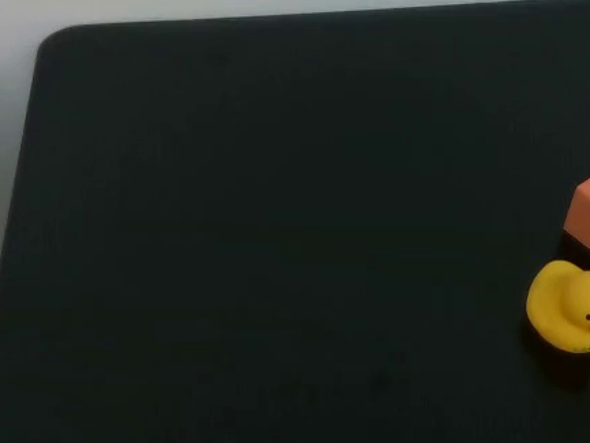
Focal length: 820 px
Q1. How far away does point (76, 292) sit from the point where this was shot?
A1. 47.6 cm

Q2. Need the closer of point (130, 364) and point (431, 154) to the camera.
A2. point (130, 364)

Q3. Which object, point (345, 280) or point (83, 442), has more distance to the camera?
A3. point (345, 280)

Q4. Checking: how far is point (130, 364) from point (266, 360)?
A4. 7.2 cm

